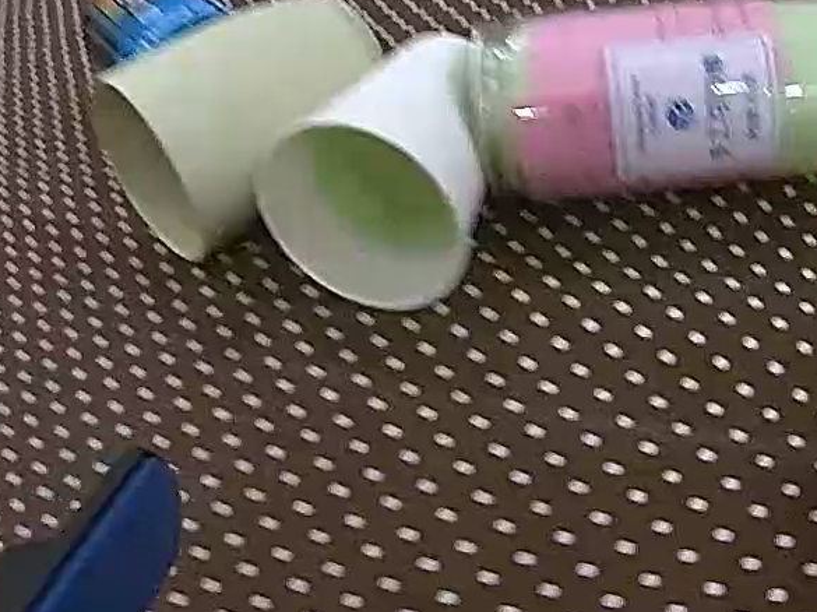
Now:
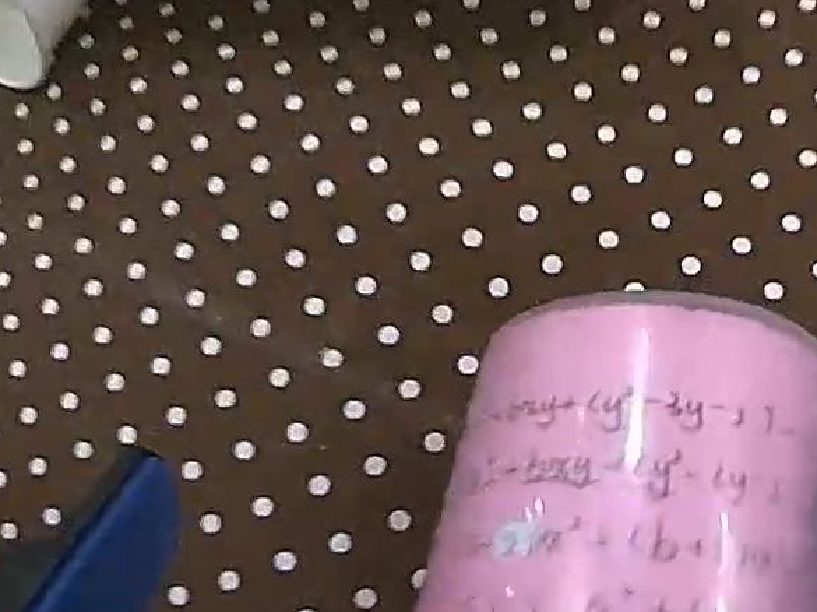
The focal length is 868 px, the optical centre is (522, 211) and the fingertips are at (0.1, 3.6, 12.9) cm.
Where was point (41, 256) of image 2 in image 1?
[474, 420]
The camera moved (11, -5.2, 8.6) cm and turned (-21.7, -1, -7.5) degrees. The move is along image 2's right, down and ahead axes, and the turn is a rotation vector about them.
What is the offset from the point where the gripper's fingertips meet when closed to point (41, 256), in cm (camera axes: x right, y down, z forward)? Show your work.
In image 1: (474, 420)
Lens distortion: too large to triangulate
Depth ≈ 19.4 cm
Right of the camera ≈ -12.1 cm
Down from the camera ≈ 1.1 cm
Offset = (right, down, depth) - fingertips = (-12.1, 1.1, 19.4) - (0.1, 3.6, 12.9) = (-12.2, -2.5, 6.5) cm
Between the fingers? no
